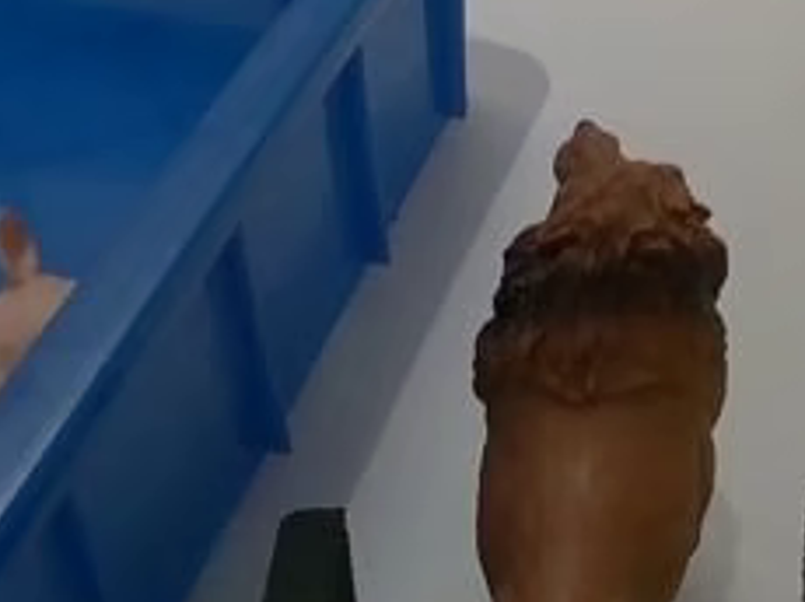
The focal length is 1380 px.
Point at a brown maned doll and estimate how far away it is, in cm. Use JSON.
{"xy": [603, 334], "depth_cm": 17.4}
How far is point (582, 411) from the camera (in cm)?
17.2
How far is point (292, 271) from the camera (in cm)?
22.5
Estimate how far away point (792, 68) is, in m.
0.325
